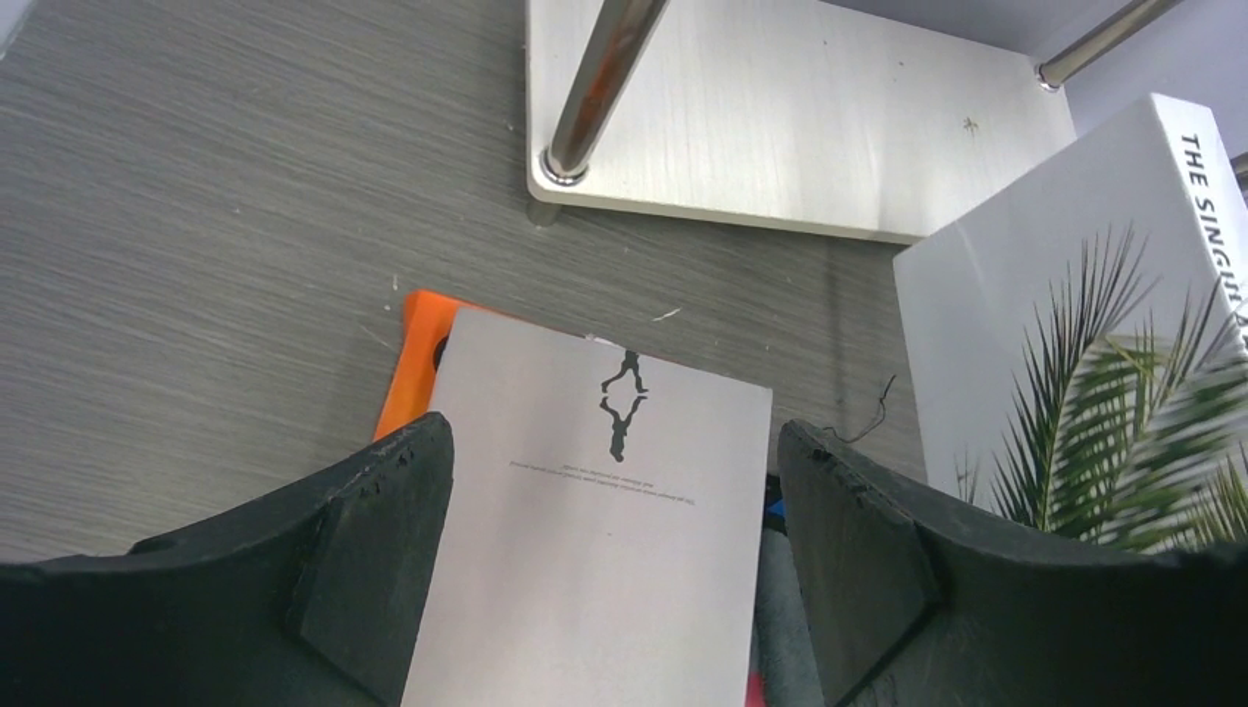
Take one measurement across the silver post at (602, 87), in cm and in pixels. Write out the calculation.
True size ≈ 2.3 cm
Edge pixels: (576, 75), (618, 95)
Apparent size = √((618 - 576)² + (95 - 75)²) = 47 px
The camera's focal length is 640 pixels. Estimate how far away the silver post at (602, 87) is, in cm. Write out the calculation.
Depth = focal length · true size / apparent size = 640 · 2.3 / 47 = 31.3 cm
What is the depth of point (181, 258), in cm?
36.7
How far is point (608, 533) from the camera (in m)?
0.299
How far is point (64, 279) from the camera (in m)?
0.345
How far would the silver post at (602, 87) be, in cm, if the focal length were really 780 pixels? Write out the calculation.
Depth = focal length · true size / apparent size = 780 · 2.3 / 47 = 38.2 cm
